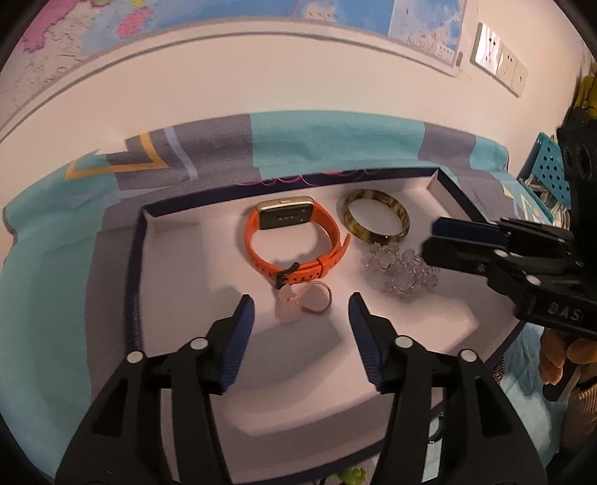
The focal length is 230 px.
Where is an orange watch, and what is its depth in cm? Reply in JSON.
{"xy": [283, 213], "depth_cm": 16.5}
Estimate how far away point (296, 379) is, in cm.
11.2
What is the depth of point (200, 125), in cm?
20.1
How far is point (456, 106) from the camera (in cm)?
27.4
